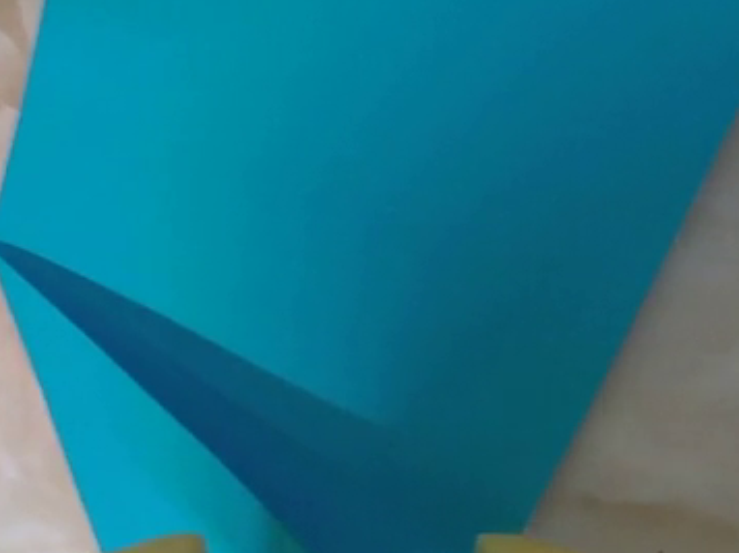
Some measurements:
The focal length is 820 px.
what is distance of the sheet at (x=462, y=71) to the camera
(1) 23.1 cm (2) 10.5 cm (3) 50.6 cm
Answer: (2) 10.5 cm
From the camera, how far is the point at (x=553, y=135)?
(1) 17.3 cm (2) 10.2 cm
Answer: (2) 10.2 cm
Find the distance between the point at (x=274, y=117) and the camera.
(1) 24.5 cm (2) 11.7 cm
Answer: (2) 11.7 cm
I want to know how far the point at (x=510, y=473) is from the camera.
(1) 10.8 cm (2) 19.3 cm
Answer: (1) 10.8 cm
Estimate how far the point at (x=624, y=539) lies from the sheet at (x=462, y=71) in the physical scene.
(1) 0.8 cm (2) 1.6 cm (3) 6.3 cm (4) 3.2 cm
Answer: (3) 6.3 cm
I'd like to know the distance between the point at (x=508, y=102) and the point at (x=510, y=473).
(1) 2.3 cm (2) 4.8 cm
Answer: (2) 4.8 cm
